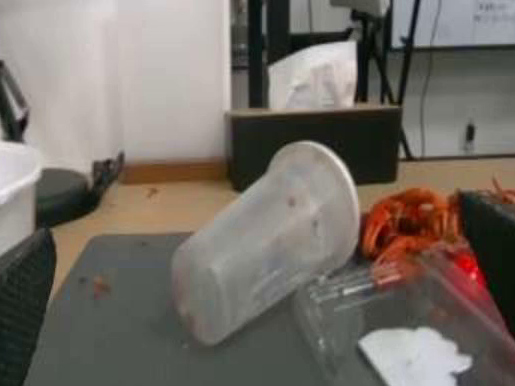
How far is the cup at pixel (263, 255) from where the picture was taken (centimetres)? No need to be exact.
Around 34cm.
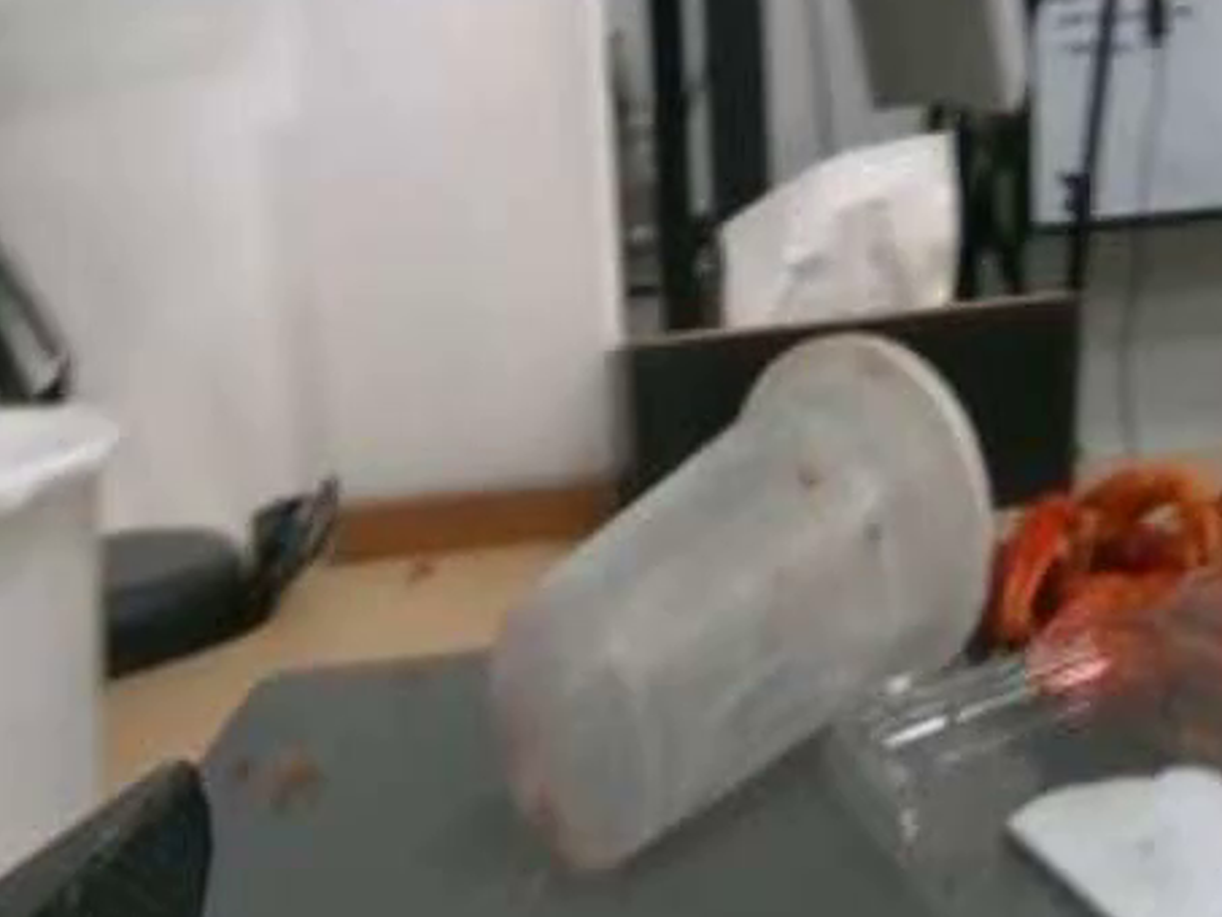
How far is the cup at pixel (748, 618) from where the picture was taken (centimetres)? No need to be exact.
Around 34cm.
